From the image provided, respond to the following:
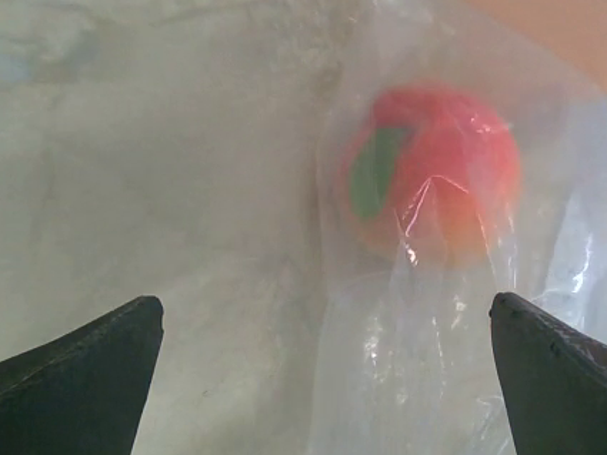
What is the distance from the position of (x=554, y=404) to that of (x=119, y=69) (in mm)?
168

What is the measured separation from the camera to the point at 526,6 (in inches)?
8.85

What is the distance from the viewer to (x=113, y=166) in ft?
0.636

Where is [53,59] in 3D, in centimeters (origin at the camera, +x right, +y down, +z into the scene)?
(-8.0, -5.4, 18.4)

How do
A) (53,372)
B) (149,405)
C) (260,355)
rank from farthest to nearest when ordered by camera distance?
(260,355)
(149,405)
(53,372)

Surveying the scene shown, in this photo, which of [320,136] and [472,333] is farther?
[472,333]

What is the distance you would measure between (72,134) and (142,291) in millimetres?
58

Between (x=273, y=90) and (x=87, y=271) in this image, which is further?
(x=273, y=90)

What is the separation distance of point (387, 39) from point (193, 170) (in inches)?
4.28

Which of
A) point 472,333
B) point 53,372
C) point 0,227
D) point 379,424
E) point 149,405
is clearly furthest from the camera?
point 472,333

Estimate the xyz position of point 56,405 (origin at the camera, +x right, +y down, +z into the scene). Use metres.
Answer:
(-0.042, 0.030, 0.099)

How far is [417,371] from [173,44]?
0.176 metres

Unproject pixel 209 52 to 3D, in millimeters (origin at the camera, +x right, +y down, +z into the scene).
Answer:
(-35, -65, 208)

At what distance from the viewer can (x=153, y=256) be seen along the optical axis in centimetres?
20.2

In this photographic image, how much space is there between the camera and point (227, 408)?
0.716 feet

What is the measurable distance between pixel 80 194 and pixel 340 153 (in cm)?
10.3

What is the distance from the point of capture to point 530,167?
0.294 meters

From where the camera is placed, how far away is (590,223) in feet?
1.057

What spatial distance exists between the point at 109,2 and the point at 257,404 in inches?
6.19

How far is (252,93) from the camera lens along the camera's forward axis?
0.712ft

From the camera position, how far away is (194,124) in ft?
0.677

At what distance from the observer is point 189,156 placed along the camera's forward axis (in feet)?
0.677
